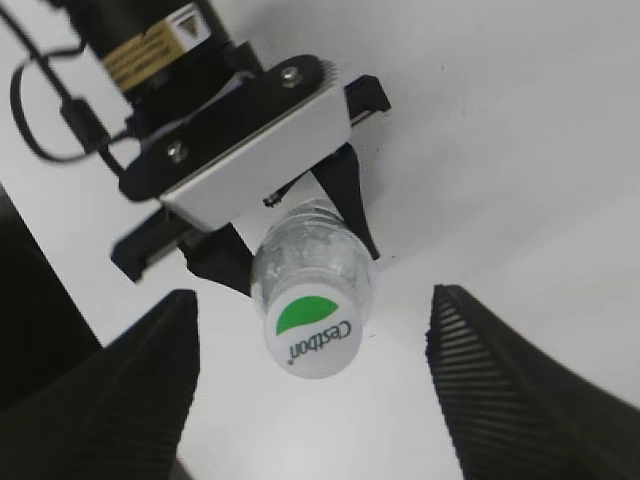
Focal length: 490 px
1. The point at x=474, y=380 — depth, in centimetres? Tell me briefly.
From where the picture was taken, the point at x=474, y=380 is about 9.3 cm away.
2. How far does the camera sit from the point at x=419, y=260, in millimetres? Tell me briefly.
In camera coordinates, the point at x=419, y=260 has a depth of 324 mm.
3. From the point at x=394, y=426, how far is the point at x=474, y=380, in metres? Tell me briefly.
The estimated distance from the point at x=474, y=380 to the point at x=394, y=426 is 0.265 m.
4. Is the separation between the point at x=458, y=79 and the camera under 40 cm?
yes
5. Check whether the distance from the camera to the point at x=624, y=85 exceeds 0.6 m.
no
